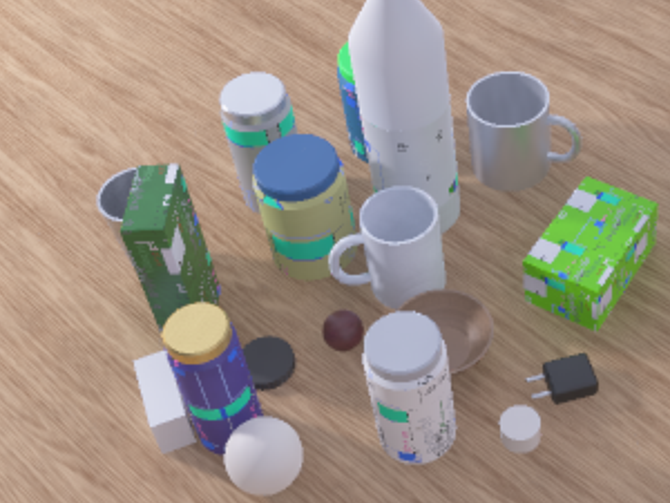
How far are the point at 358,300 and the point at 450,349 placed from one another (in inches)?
4.49

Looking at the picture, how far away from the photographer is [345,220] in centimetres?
121.4

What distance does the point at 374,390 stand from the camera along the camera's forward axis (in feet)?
3.37

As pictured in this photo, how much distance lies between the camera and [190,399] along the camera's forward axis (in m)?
1.07

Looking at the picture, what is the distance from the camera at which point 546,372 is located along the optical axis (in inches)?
43.93

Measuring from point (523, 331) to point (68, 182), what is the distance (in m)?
0.55

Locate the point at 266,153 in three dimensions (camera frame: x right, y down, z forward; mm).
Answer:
(-65, -95, 1197)

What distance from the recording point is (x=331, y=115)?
1.41 m

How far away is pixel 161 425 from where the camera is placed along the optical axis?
1115 mm

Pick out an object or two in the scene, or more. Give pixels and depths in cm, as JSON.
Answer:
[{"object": "ball", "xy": [342, 329], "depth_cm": 116.1}, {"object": "jar", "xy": [304, 204], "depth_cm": 116.8}, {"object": "cap", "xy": [269, 361], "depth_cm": 118.1}, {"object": "cylinder", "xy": [521, 428], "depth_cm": 107.9}]

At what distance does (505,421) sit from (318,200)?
0.27 metres

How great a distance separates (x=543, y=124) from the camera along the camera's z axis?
1.24 m

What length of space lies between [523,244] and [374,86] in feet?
0.81

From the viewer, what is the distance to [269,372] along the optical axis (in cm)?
117.3

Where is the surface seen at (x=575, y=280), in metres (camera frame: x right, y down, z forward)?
(0.222, 0.027, 1.126)
